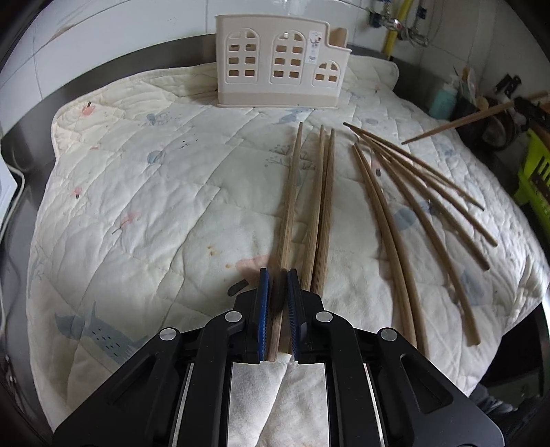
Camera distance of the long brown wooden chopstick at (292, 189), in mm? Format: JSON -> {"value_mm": 170}
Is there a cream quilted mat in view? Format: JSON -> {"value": true}
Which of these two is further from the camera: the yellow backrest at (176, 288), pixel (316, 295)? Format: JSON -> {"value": null}
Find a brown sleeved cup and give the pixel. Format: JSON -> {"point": null}
